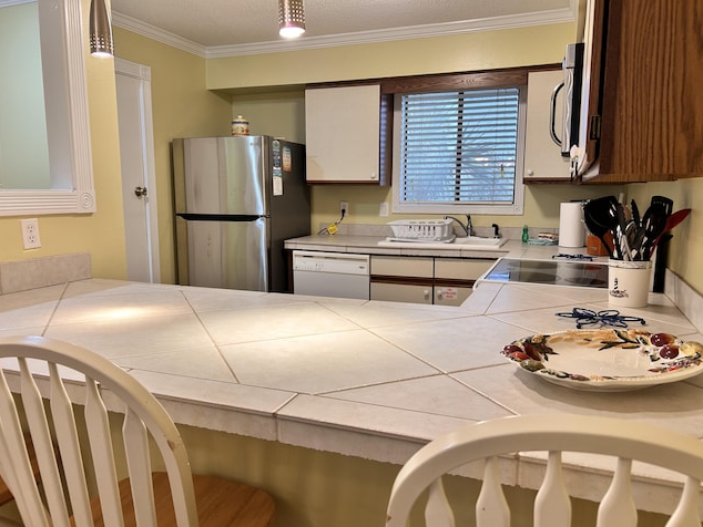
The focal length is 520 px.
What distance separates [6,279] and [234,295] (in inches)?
30.1

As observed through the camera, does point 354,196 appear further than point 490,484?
Yes

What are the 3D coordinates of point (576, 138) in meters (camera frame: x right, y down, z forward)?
(0.61, -0.34, 1.41)

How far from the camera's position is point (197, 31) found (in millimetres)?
3631

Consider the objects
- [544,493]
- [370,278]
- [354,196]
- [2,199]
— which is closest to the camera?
[544,493]

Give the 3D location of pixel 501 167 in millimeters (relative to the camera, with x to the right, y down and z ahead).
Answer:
(1087, -694, 3779)

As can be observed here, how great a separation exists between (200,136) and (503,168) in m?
2.35

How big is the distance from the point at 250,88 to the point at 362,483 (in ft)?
12.1

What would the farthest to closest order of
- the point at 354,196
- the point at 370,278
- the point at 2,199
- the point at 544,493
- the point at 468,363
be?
the point at 354,196
the point at 370,278
the point at 2,199
the point at 468,363
the point at 544,493

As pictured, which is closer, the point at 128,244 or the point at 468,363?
the point at 468,363

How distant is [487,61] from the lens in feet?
11.3

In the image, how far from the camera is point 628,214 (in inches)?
68.7

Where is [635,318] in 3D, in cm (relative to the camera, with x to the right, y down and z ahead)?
(75, 14, 137)

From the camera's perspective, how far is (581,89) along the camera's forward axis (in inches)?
52.2

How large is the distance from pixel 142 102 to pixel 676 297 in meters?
3.35

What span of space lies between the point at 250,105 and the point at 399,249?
6.55 feet

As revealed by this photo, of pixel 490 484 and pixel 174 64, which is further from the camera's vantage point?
pixel 174 64

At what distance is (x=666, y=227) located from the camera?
58.9 inches

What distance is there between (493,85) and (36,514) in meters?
3.46

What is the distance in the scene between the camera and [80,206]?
201cm

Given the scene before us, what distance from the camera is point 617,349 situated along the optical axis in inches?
40.6

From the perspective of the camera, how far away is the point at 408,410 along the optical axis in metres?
0.80

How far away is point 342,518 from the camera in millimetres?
1004
